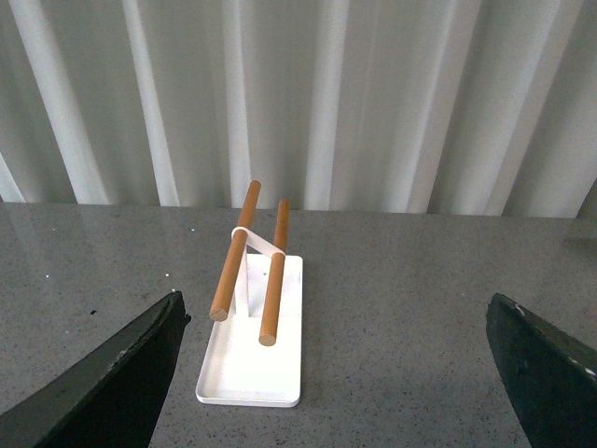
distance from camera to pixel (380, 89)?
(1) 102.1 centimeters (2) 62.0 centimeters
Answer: 2
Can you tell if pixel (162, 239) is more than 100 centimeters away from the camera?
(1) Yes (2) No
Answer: 2
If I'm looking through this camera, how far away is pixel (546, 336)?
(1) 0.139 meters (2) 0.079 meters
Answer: 2
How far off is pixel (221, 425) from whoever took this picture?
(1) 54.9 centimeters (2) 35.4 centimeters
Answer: 2
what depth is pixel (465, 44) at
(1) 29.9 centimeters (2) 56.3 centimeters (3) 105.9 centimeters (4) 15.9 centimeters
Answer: 2
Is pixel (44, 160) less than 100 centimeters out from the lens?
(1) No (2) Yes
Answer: 2
